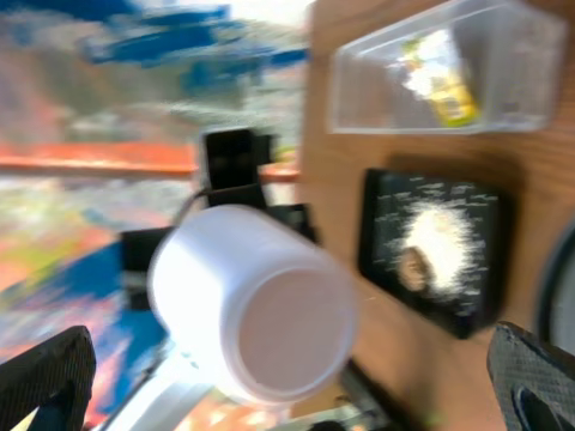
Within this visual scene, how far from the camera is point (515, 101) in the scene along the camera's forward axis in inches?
14.26

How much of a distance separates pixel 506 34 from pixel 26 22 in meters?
0.867

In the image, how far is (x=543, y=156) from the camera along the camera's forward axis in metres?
0.397

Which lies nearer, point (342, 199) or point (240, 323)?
point (240, 323)

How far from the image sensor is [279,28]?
3.041ft

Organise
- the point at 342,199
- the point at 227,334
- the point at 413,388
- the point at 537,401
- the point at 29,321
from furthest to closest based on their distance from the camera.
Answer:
the point at 29,321 > the point at 342,199 > the point at 413,388 > the point at 227,334 > the point at 537,401

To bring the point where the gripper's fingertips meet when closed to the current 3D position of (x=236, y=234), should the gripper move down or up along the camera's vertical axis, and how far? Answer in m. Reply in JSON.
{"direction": "up", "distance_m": 0.027}

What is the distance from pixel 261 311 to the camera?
127 millimetres

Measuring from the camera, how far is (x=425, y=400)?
570 mm

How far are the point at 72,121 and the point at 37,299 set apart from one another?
42.9cm

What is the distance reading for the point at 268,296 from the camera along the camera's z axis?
127 millimetres

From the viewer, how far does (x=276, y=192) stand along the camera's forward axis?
104.7cm

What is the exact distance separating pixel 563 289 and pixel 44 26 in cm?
98.0

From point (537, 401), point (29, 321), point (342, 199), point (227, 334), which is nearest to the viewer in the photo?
point (537, 401)

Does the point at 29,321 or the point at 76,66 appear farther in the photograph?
the point at 29,321

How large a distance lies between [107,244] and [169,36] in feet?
1.663

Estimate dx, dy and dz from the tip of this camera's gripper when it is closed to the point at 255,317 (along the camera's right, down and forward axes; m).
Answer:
(-0.011, -0.001, 0.032)

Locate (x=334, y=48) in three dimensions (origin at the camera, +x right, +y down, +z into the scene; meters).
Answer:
(0.101, -0.355, 0.820)

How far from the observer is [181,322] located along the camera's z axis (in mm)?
151

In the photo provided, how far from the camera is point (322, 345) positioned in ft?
0.461

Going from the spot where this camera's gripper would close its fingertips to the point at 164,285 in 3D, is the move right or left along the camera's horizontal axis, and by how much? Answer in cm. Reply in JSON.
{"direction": "left", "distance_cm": 5.4}

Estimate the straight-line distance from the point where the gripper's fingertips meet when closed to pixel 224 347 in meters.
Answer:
0.037

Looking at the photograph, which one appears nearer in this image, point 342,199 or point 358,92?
point 358,92

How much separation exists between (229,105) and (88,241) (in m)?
0.468

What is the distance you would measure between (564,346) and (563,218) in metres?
0.126

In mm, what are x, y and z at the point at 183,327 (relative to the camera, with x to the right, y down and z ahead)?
(-40, 43, 149)

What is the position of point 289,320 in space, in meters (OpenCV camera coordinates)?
(0.001, 0.036, 0.132)
